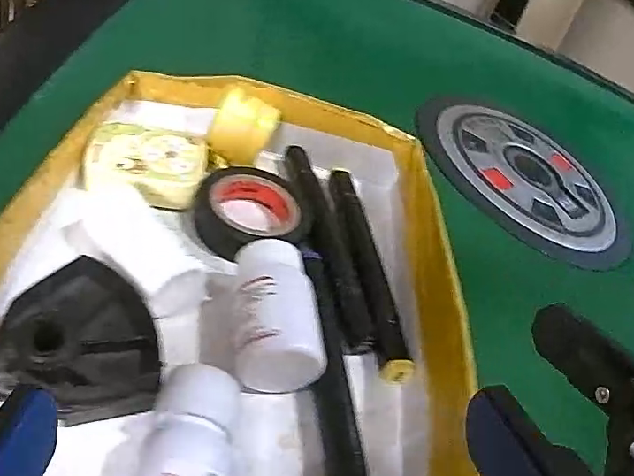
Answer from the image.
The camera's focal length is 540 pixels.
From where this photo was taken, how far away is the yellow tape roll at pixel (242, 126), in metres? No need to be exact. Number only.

0.30

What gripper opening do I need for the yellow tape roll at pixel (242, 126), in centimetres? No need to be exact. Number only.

3

